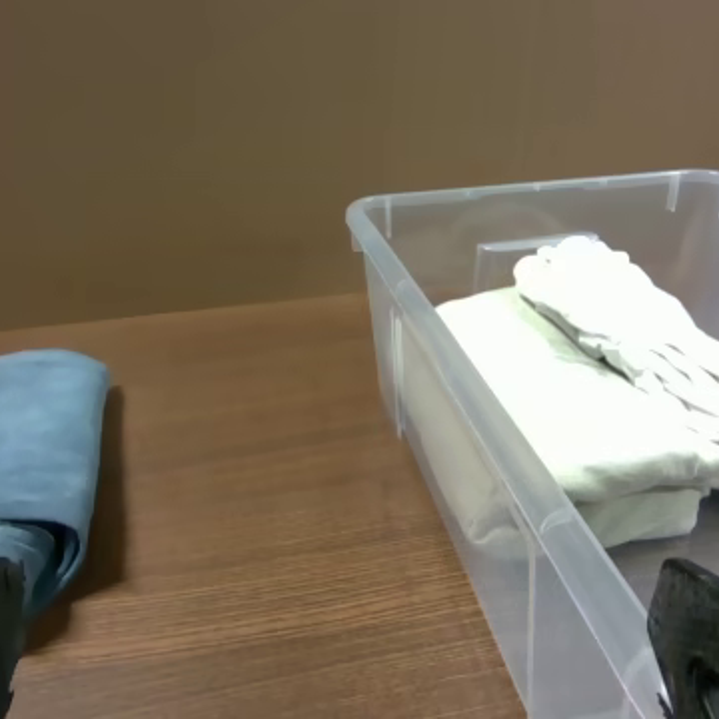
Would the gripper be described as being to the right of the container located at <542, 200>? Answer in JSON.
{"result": false}
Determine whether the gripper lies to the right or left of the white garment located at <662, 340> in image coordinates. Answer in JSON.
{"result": "left"}
